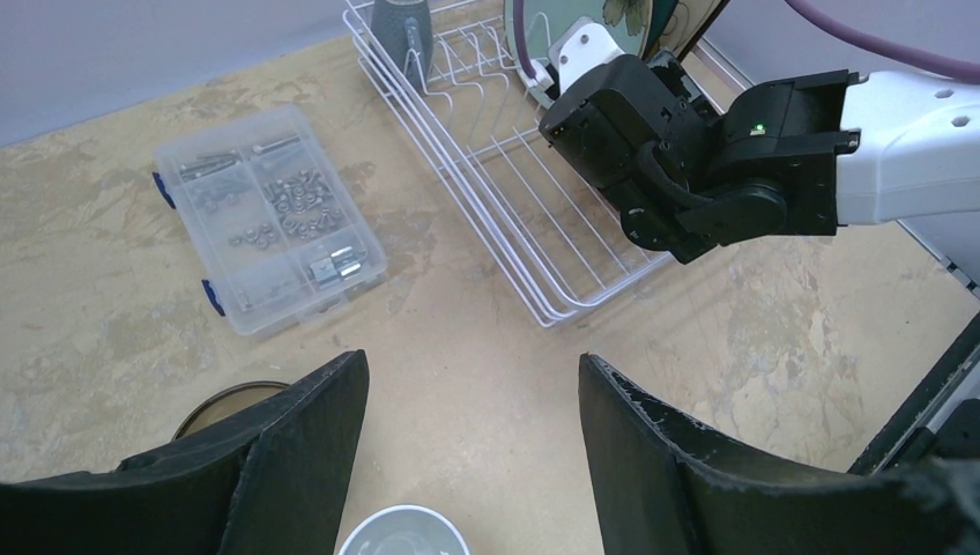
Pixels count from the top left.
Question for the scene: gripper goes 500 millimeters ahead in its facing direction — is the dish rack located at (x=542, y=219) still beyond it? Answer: No.
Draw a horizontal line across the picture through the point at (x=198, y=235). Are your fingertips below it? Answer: Yes.
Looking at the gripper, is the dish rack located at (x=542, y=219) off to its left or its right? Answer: right
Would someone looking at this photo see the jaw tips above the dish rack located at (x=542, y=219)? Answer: No.
